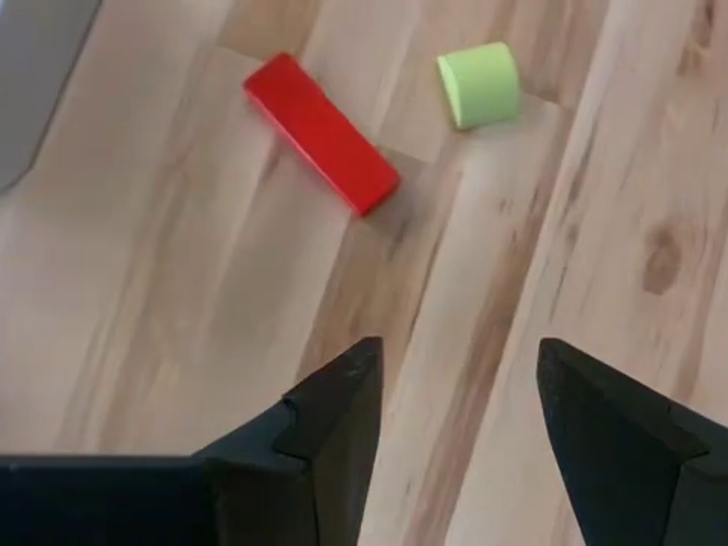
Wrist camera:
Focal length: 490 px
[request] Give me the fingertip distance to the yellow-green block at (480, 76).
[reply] ~6.0 inches.
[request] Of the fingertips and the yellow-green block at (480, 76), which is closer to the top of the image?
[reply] The yellow-green block at (480, 76).
